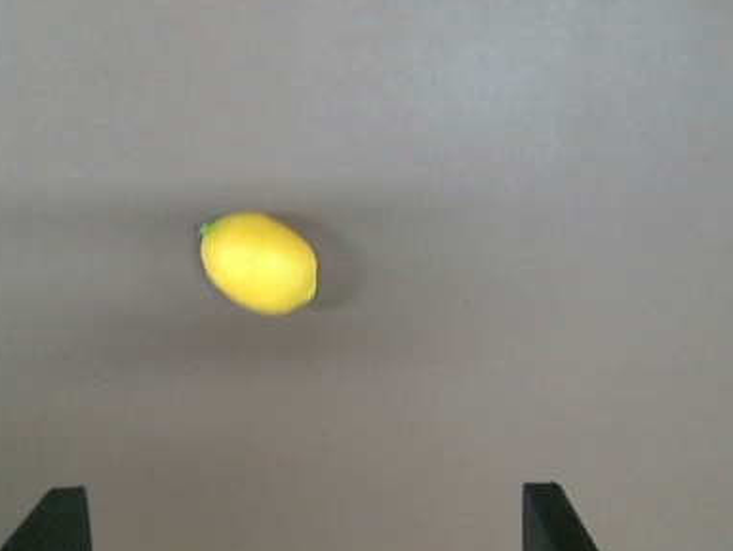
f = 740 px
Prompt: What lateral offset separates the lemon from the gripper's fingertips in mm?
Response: Left by 54 millimetres

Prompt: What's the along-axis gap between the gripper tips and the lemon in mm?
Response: 343 millimetres

